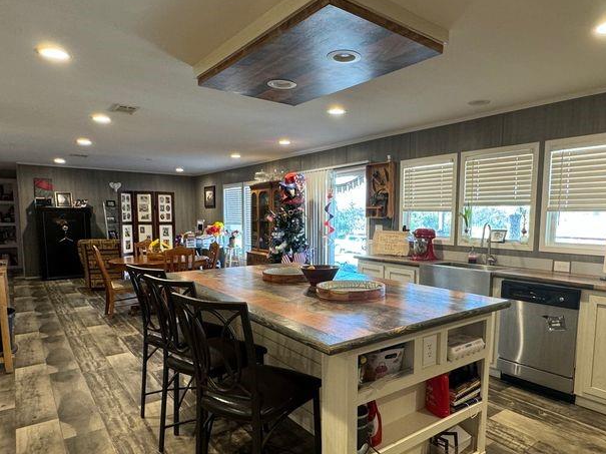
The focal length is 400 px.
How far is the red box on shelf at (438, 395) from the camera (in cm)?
207.2
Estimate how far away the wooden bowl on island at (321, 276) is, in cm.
242.4
